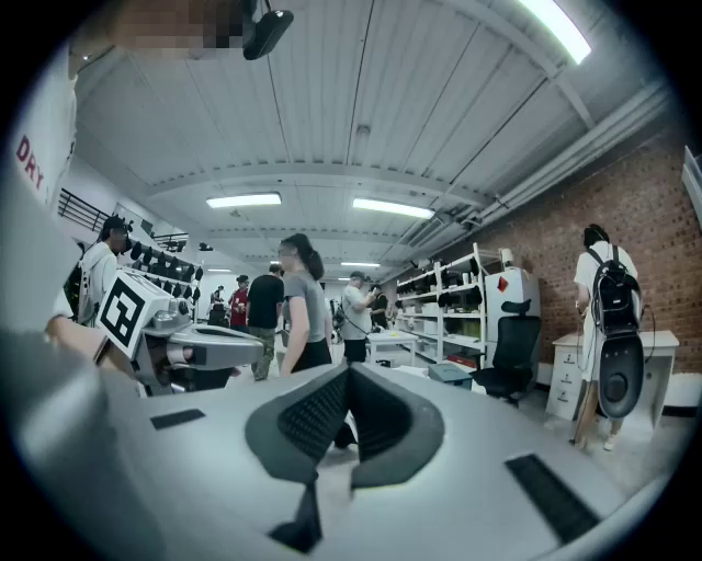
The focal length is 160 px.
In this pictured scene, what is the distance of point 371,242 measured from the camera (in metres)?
3.876

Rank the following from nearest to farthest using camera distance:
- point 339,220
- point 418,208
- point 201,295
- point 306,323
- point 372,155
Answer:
1. point 306,323
2. point 372,155
3. point 418,208
4. point 339,220
5. point 201,295

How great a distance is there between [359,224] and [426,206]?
1414 millimetres

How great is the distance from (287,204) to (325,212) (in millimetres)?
706

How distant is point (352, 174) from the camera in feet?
6.059

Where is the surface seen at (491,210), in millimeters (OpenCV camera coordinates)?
(2049, -1049, 1919)

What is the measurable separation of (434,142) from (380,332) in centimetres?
252.2

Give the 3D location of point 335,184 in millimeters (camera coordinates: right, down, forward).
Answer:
(-291, -1456, 2258)

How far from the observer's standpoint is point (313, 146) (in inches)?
62.42

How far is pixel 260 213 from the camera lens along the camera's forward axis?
287.1 cm

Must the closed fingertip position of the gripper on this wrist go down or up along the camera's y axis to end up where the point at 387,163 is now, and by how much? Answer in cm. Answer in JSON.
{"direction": "up", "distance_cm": 159.2}

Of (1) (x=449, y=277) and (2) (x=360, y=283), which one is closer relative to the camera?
(2) (x=360, y=283)

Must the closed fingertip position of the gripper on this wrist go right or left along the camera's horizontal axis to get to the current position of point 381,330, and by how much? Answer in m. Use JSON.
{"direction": "right", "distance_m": 0.391}

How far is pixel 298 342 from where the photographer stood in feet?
2.383

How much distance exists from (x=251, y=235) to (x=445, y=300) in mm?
4369

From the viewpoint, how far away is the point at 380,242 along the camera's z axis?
153.50 inches

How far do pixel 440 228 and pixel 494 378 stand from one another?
2669 mm

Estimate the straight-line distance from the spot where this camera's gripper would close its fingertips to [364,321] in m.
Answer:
2.007

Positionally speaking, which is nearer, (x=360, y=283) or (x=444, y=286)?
(x=360, y=283)

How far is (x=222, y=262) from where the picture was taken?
14.685 feet

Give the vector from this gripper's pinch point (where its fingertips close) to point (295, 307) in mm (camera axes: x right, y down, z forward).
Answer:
(-279, 75, 662)

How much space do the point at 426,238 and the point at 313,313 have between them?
323.0cm

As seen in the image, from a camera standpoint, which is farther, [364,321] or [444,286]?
[444,286]

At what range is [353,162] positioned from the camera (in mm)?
1858

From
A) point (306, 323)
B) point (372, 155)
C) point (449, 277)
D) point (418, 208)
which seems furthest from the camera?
point (449, 277)

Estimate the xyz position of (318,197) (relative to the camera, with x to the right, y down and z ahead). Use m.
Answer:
(-0.600, -1.401, 2.551)

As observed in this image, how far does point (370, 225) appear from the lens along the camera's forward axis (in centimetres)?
349.4
